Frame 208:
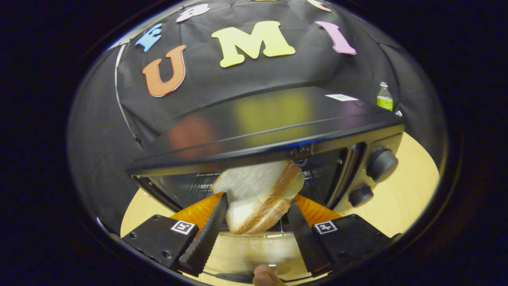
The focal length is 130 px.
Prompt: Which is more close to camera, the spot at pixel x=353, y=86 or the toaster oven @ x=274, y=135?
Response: the toaster oven @ x=274, y=135

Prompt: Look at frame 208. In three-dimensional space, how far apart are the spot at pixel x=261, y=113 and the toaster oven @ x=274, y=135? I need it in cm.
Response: 6.9 centimetres

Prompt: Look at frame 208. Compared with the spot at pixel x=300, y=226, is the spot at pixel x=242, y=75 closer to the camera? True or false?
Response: false

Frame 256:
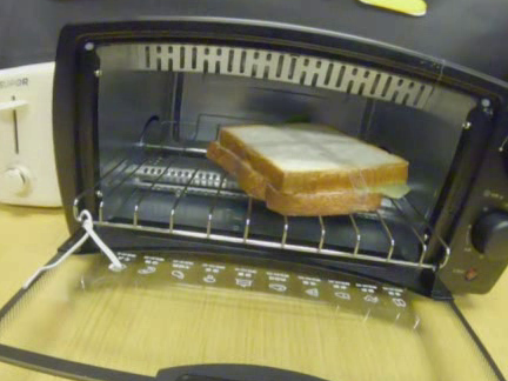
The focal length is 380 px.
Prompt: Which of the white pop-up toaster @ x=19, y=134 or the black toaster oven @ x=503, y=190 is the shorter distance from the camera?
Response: the black toaster oven

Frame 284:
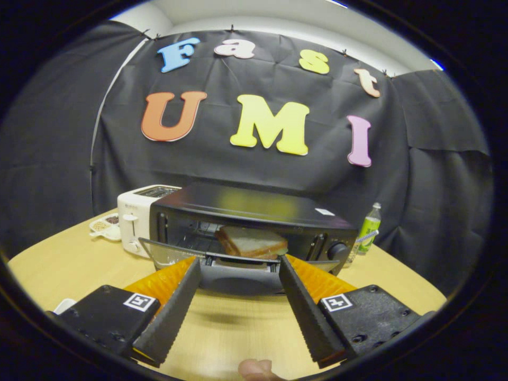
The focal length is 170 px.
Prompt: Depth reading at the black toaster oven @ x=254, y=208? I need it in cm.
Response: 27.3 centimetres

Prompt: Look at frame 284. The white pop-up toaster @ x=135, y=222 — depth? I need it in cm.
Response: 28.4 centimetres

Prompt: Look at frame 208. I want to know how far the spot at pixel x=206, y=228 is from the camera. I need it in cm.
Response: 7.6 centimetres

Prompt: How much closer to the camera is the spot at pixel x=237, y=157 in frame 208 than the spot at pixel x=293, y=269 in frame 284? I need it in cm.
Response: 2.8 centimetres

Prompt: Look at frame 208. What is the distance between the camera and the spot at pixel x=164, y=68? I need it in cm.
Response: 40.8 centimetres

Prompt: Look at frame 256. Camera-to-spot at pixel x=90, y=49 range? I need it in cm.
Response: 20.8 centimetres

